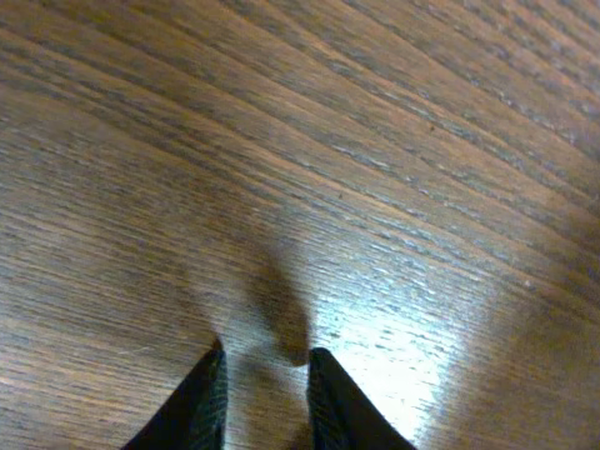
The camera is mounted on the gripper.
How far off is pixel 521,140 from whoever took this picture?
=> I'd estimate 9.4 centimeters.
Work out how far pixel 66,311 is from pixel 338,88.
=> Best guess: 7.3 centimeters.
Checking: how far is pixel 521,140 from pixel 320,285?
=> It comes to 5.6 centimeters.
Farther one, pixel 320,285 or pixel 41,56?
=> My answer is pixel 320,285.
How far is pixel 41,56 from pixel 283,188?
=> Looks like 5.0 centimeters.
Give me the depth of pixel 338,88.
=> It's about 8.1 centimeters away.
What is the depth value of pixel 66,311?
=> The depth is 8.3 centimeters.
